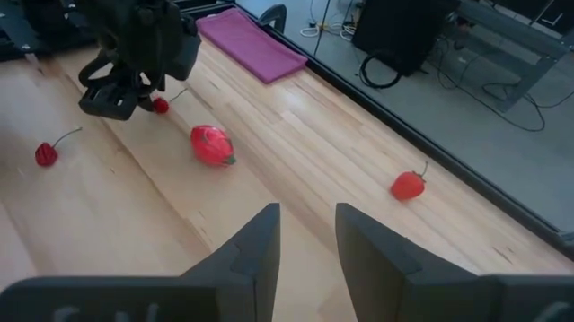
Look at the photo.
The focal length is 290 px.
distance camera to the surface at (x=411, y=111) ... 83.2 in
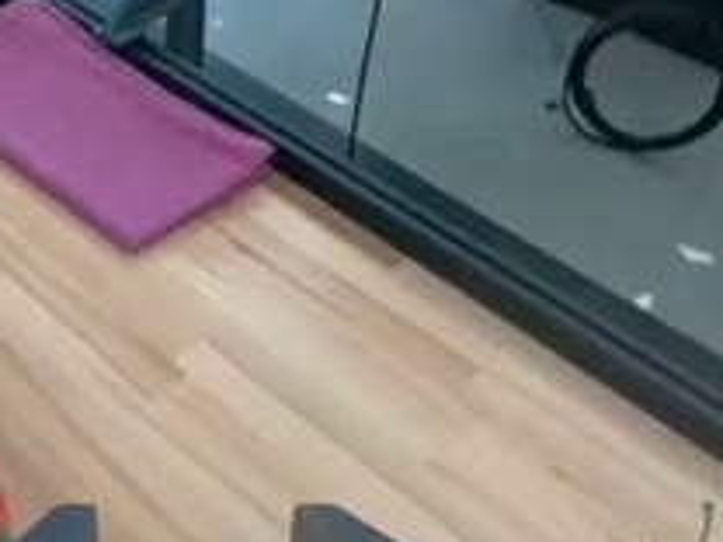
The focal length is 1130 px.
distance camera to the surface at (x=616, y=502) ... 21.6 in
